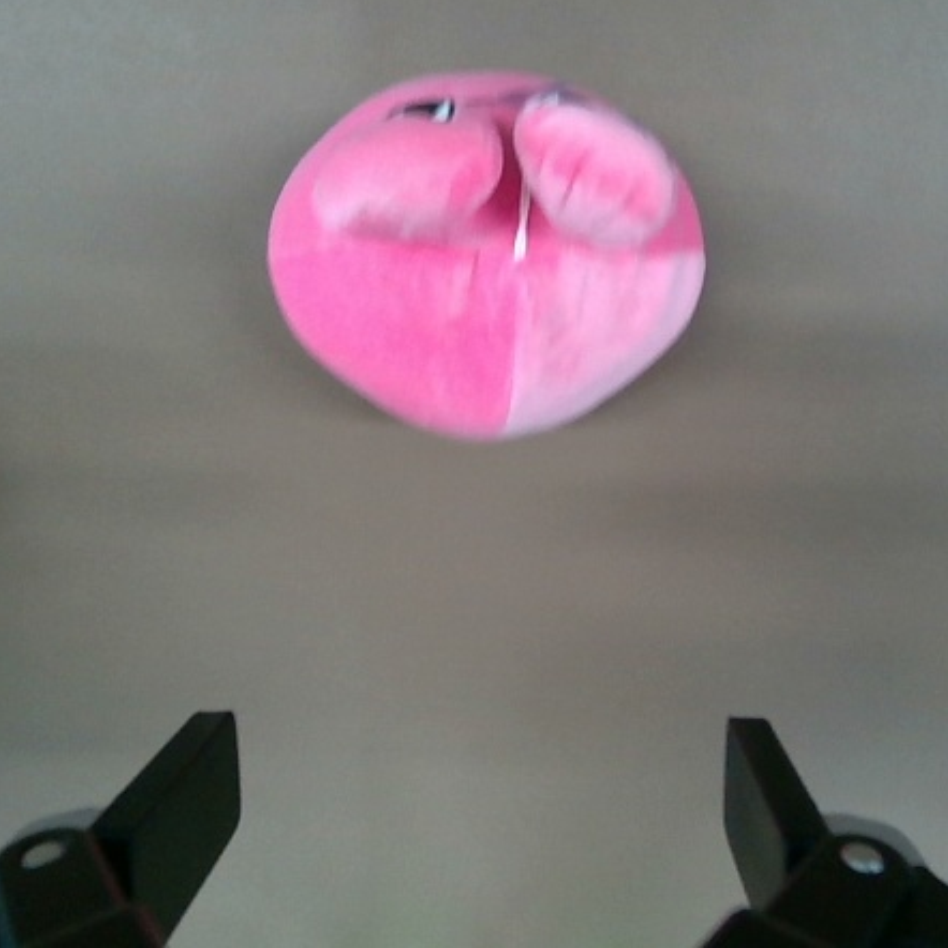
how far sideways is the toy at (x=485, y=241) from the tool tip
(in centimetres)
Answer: left 0.9cm
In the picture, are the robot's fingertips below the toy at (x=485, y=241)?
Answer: yes
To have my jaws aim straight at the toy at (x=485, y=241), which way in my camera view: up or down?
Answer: up
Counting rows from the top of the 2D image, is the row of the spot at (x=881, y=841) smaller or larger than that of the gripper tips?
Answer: larger
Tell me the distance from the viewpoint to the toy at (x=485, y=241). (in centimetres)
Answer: 28.6cm
